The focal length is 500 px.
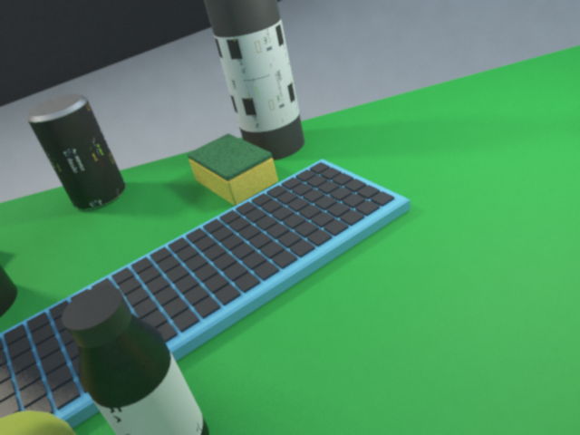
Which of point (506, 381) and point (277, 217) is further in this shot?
point (277, 217)

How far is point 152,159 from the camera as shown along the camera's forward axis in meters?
2.151

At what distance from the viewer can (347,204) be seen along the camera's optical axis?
0.466m

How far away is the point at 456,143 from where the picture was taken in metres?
0.549

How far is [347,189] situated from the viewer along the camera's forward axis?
48.5 centimetres

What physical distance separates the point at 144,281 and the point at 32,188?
1995 millimetres

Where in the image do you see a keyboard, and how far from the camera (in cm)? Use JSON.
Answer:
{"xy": [202, 280], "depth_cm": 41.5}

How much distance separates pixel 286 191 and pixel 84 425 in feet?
0.901

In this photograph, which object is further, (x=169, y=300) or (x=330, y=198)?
(x=330, y=198)

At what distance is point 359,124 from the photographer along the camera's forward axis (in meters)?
0.635

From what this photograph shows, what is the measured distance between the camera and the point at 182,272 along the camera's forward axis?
1.410ft

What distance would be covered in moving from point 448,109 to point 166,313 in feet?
1.406

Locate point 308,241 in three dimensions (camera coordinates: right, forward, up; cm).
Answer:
(1.6, 43.5, -2.1)

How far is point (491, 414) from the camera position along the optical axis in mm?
290

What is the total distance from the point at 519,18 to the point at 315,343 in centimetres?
289.1

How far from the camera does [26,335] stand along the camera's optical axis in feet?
1.328

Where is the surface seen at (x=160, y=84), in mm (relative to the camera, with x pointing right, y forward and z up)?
(-780, 2997, 802)

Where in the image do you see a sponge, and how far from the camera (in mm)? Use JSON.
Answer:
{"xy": [233, 168], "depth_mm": 523}

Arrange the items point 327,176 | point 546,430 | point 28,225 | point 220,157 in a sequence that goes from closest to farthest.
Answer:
1. point 546,430
2. point 327,176
3. point 220,157
4. point 28,225
